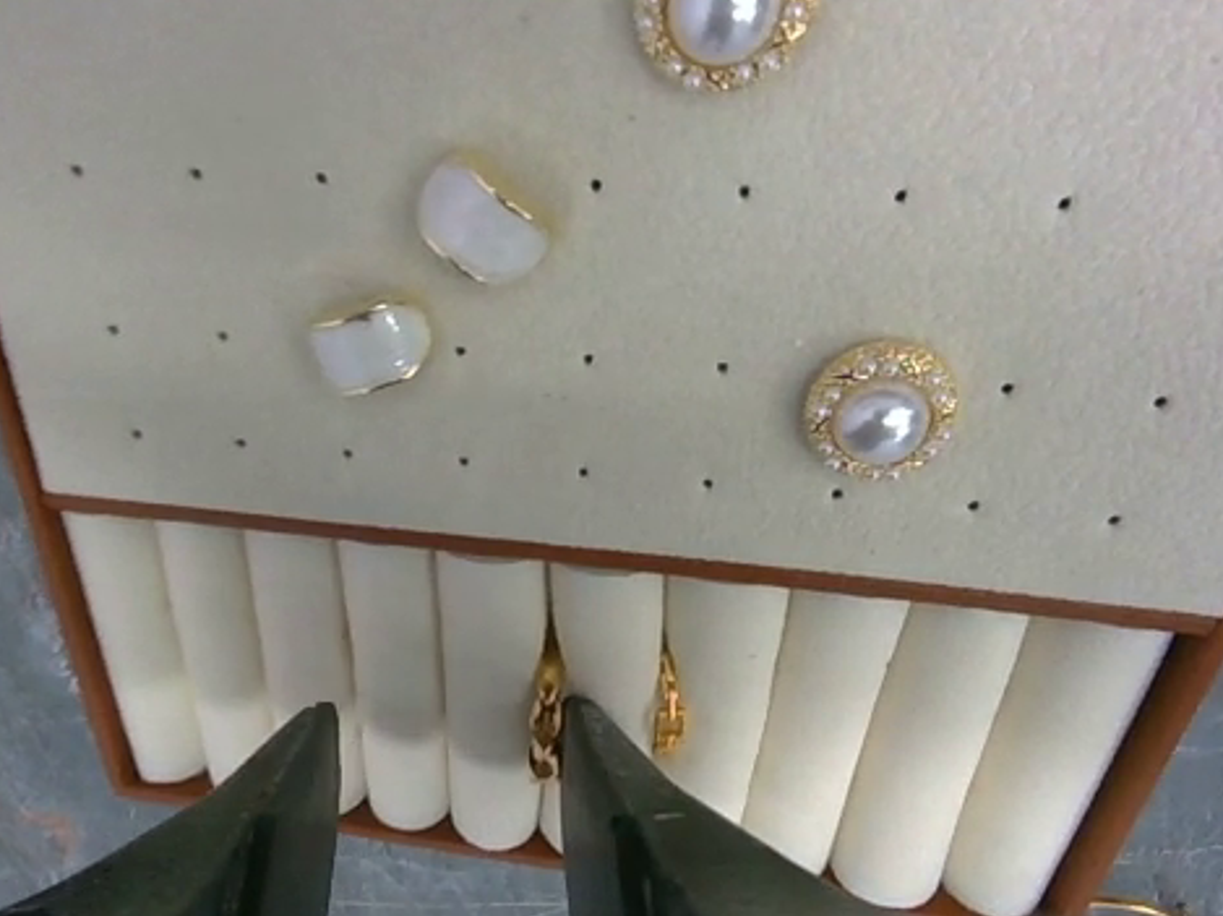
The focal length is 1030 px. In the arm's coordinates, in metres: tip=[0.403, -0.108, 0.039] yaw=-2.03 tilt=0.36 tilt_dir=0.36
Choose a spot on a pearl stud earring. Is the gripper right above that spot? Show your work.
Pearl stud earring: pixel (368, 351)
Going straight down, the gripper lands at: (453, 710)
Error right in the picture ≈ -0.007 m
Error up in the picture ≈ 0.057 m
Picture right, in the arm's axes = (cos(yaw), sin(yaw)) = (cos(-2.03), sin(-2.03)) = (-0.443, -0.896)
Picture up, in the arm's axes = (-sin(yaw), cos(yaw)) = (0.896, -0.443)
Move = error right × picture right + error up × picture up = -0.007 × (-0.443, -0.896) + 0.057 × (0.896, -0.443) = (0.054, -0.019) m
Goal = tip + move = (0.403, -0.108) + (0.054, -0.019) = (0.457, -0.127) m
Distance to move = √(0.054² + (-0.019)²) = 0.057 m
Lined up (within 0.02 m)? 0.057 ≥ 0.02, so no
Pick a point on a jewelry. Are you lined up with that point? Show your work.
Jewelry: pixel (882, 403)
Going straight down, the gripper lands at: (453, 710)
Error right in the picture ≈ 0.048 m
Error up in the picture ≈ 0.056 m
Picture right, in the arm's axes = (cos(yaw), sin(yaw)) = (cos(-2.03), sin(-2.03)) = (-0.443, -0.896)
Picture up, in the arm's axes = (-sin(yaw), cos(yaw)) = (0.896, -0.443)
Move = error right × picture right + error up × picture up = 0.048 × (-0.443, -0.896) + 0.056 × (0.896, -0.443) = (0.029, -0.068) m
Goal = tip + move = (0.403, -0.108) + (0.029, -0.068) = (0.432, -0.176) m
Distance to move = √(0.029² + (-0.068)²) = 0.074 m
Lined up (within 0.02 m)? 0.074 ≥ 0.02, so no
